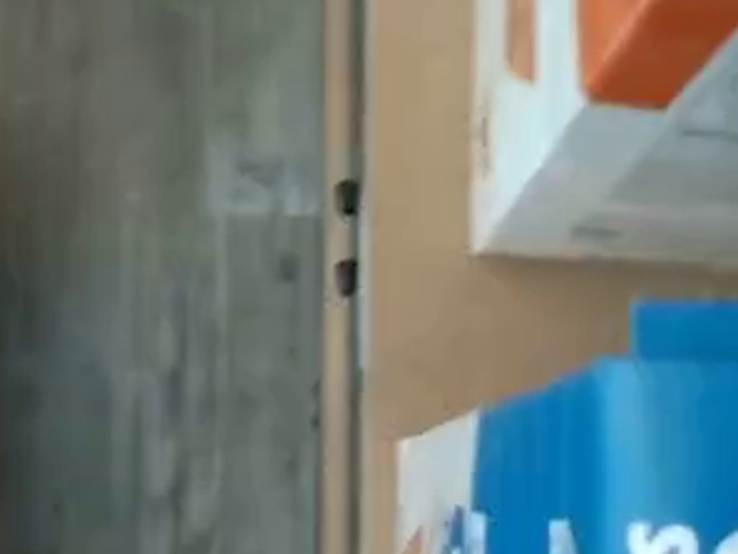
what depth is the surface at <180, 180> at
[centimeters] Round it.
106 centimeters.
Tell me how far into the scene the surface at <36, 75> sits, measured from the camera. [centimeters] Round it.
106 centimeters.
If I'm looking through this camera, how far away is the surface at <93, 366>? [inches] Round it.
41 inches.
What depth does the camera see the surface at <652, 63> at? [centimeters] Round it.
17 centimeters.
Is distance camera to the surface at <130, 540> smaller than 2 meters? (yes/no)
Yes.
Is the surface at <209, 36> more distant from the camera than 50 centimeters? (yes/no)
Yes.
